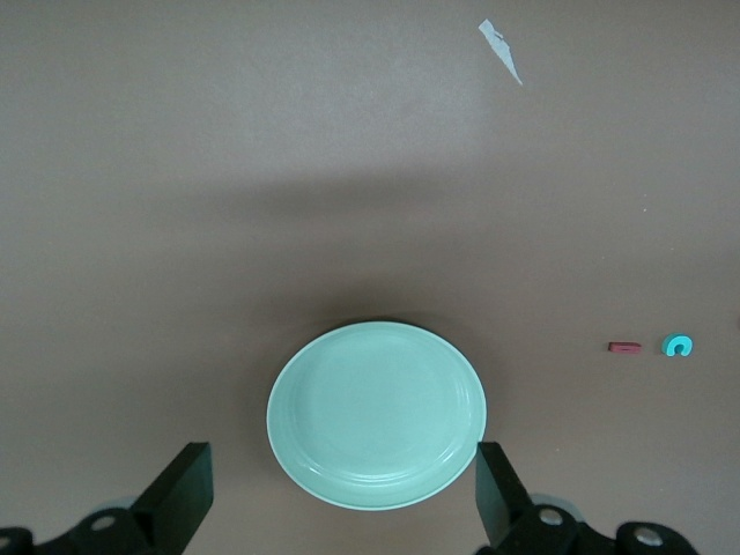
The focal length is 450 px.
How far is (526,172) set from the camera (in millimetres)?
368

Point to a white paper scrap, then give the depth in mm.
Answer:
[500,52], 340 mm

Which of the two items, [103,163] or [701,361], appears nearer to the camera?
[103,163]

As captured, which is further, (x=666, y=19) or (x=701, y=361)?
(x=701, y=361)

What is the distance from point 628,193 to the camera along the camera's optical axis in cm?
37.7

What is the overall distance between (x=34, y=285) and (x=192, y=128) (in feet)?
0.626

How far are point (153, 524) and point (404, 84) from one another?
32.4 cm

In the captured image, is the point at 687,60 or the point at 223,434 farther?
the point at 223,434

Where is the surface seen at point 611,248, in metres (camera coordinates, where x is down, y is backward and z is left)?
(-0.030, -0.391, -0.208)

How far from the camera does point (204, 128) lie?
13.58 inches

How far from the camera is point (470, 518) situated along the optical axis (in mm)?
471

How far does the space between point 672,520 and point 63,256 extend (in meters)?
0.661

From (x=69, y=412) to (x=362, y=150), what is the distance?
1.167 feet

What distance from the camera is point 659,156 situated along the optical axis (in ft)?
1.213

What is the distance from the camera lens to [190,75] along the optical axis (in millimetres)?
333

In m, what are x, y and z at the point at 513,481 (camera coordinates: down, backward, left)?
(0.054, -0.121, -0.038)

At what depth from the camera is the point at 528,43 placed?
13.35 inches

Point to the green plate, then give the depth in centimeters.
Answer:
(378,414), 42.2 centimeters

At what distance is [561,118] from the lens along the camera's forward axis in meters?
0.357
